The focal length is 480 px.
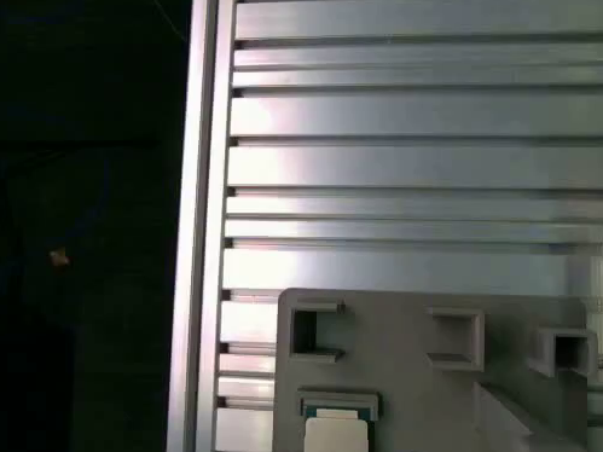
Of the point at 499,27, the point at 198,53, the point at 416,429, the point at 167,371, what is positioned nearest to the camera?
the point at 416,429

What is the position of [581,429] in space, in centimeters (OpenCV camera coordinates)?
(19.1, 13.9, 30.4)

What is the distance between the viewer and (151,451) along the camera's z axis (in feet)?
3.951

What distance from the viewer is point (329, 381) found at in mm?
337

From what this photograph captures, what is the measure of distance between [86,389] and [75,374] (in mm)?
50

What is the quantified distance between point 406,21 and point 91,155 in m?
1.170

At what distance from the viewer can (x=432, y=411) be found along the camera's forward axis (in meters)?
0.322

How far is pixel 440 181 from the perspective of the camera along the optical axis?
34.7cm

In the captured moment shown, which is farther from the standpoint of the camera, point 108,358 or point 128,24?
point 128,24

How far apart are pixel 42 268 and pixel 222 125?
1149mm

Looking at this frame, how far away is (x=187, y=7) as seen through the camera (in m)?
1.346

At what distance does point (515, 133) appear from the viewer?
1.119ft

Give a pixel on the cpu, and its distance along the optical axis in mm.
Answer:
[336, 448], 315 mm

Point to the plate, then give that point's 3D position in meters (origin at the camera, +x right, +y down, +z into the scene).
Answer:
(433, 407), at (0.092, 0.127, 0.322)

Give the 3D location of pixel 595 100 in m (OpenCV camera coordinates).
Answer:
(0.214, -0.091, 0.334)

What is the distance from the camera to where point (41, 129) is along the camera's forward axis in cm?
137.4

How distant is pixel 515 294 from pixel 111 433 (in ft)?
3.950

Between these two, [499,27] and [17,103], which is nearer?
[499,27]

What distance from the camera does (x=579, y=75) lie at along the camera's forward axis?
0.338 m
